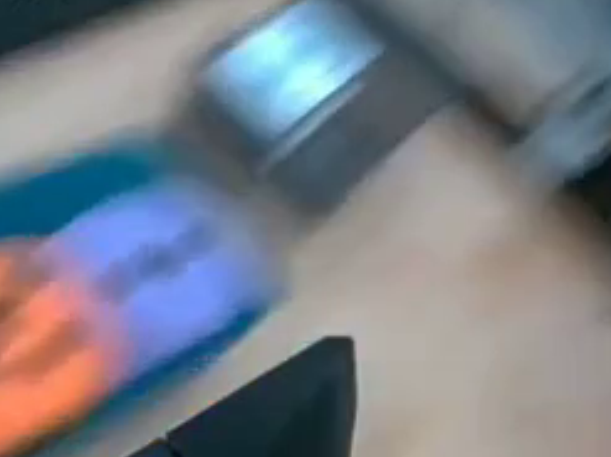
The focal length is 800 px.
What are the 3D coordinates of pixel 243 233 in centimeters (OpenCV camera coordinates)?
(-3.7, 0.3, 53.3)

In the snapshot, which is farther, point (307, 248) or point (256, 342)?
point (307, 248)

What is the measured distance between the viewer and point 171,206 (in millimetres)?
419

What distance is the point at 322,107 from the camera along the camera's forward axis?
54.4cm

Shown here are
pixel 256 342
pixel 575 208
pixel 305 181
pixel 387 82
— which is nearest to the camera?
pixel 256 342

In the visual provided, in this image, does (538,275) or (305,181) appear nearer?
(305,181)

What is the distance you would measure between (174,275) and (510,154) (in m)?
0.403

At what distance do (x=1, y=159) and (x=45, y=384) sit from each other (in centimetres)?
19.1

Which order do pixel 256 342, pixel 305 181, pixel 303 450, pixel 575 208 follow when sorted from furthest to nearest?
pixel 575 208 > pixel 305 181 > pixel 256 342 > pixel 303 450

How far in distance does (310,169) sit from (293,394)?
17.67 inches

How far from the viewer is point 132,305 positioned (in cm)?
38.0

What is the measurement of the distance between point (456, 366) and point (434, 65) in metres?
0.249

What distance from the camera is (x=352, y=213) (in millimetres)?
582

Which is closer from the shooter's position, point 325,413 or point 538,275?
point 325,413

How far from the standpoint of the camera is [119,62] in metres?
0.570

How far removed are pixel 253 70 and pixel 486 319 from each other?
240 mm

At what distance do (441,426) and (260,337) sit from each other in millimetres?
129

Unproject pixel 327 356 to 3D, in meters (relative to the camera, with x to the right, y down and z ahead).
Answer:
(0.003, 0.016, 0.099)

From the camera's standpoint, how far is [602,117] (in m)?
0.758

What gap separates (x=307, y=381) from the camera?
0.091 meters

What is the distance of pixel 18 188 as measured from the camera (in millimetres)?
409

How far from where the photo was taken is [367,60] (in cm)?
59.4

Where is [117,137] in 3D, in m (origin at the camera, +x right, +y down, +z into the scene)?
(-0.114, -0.058, 0.534)
